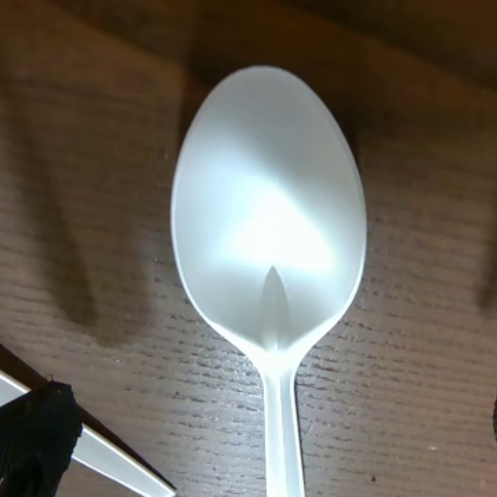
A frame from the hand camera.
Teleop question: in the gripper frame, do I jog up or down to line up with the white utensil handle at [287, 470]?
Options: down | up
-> down
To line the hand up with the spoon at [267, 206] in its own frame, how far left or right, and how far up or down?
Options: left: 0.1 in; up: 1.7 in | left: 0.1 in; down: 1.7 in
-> left: 0.1 in; up: 1.7 in
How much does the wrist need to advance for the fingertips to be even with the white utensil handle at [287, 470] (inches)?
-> 0.7 in
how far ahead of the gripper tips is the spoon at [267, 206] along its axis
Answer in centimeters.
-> 0.6 cm
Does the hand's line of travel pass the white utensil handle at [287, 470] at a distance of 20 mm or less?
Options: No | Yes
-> No
